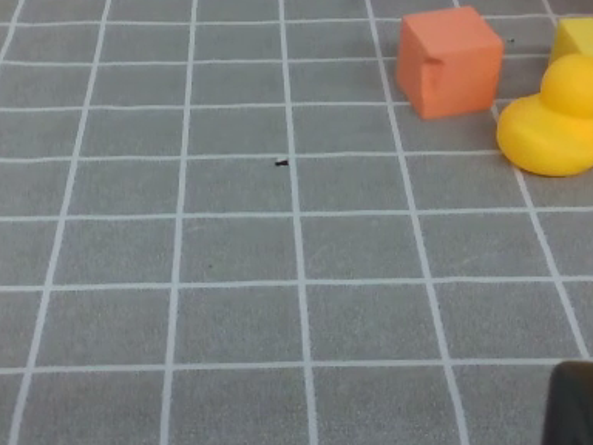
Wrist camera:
From where this photo was taken, how far away is the point at (331,396) in m? Roughly is fine. 0.33 m
Check: the point at (116,37) nearer than 1 m to camera? Reply YES or NO. YES
camera to the point at (548,444) distance pls
In m, please. Roughly is fine. 0.11 m
Between the point at (116,37) and the point at (328,442), how far is it in m? Roughly is fine. 0.28 m
How far away from the viewer does the point at (181,192) sit in m? Roughly is fine. 0.41 m
